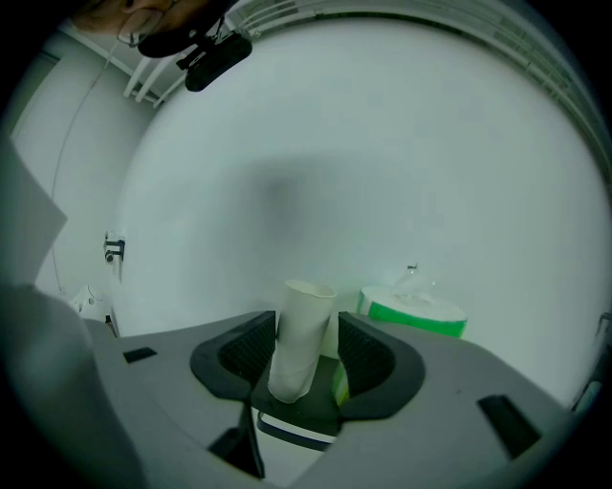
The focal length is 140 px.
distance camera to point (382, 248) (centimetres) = 15.3
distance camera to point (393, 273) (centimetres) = 14.6
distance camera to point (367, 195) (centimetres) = 16.3
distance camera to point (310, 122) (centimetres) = 19.0
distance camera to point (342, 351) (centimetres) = 8.1
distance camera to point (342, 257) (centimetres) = 16.5
